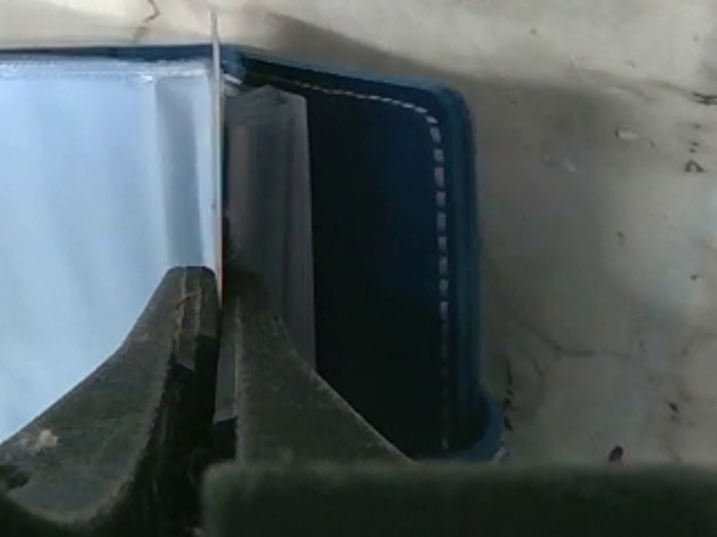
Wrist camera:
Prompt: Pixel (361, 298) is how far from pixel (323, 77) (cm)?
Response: 3.6

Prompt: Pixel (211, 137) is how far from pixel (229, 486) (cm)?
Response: 13.6

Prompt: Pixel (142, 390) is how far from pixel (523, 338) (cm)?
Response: 8.0

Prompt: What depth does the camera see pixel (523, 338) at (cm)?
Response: 16.0

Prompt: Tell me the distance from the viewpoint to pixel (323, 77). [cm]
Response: 15.3

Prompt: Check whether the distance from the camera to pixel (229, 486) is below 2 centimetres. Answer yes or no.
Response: No.

